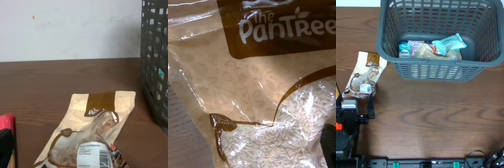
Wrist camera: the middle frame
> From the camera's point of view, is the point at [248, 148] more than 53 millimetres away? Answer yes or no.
Yes.
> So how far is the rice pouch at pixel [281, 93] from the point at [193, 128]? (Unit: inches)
3.3 inches.
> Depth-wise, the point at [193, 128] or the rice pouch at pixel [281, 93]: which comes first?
The rice pouch at pixel [281, 93].
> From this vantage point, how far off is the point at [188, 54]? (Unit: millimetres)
98 millimetres.
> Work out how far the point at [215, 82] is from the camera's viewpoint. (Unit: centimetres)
10.2 centimetres.
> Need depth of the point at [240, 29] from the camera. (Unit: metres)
0.088 metres.
